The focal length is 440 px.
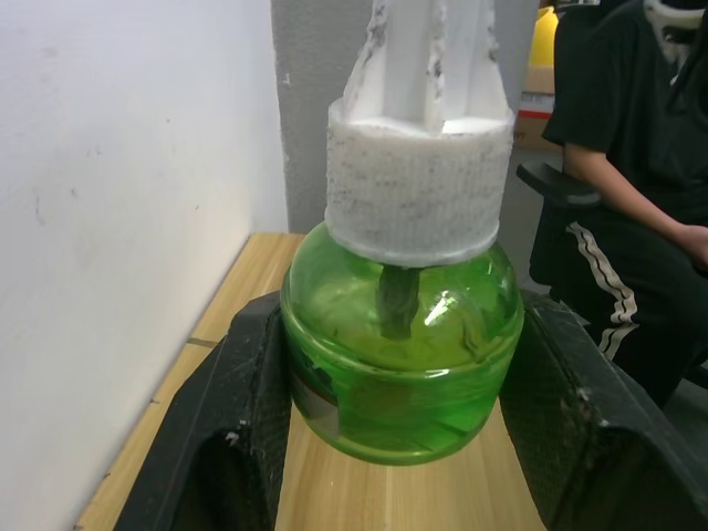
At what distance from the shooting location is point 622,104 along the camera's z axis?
0.840 m

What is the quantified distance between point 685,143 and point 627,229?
0.199m

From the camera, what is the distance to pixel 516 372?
7.6cm

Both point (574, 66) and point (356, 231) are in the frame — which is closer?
point (356, 231)

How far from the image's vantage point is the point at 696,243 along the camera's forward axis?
2.645 ft

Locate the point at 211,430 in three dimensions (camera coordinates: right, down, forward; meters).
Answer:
(-0.018, 0.022, 0.057)

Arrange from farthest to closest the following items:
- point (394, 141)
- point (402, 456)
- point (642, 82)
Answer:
point (642, 82)
point (402, 456)
point (394, 141)

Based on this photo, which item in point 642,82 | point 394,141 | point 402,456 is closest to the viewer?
point 394,141

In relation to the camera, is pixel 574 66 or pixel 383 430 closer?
pixel 383 430

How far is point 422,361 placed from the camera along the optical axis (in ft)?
0.211

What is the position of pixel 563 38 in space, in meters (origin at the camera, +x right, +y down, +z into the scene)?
(0.421, -0.447, 0.852)

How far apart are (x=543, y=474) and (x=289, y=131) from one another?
0.803 meters

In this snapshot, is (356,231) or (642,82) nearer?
(356,231)

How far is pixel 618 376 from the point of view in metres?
0.062

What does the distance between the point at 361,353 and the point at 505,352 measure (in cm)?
2.3

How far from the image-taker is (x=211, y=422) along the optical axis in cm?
5.8

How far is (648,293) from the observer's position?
2.571 ft

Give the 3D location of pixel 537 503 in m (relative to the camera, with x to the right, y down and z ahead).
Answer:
(0.030, 0.038, 0.069)

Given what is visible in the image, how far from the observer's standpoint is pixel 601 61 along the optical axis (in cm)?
80.8

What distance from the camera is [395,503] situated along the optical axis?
288 mm

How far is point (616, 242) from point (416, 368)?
0.941 meters

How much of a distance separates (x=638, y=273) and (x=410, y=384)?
0.907 metres

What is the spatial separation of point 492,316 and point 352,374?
0.023 meters
